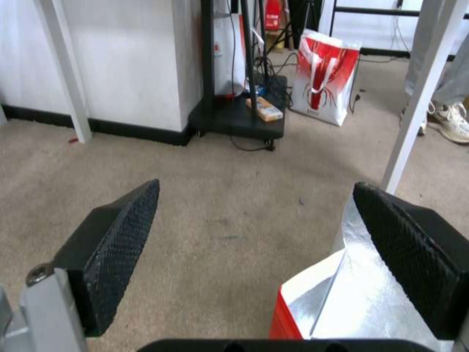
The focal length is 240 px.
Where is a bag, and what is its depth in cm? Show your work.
Position in the image: (328, 60)
Edge pixels: (296, 71), (352, 84)
Size in the image = sqrt((352 - 296)**2 + (84 - 71)**2) = 57 px
True size ~ 27.8 cm
Distance from the camera = focal length * true size / size in the image = 240 * 27.8 / 57 = 117.1 cm
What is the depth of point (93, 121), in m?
1.06
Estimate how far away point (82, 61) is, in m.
0.96
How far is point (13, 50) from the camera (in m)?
1.01
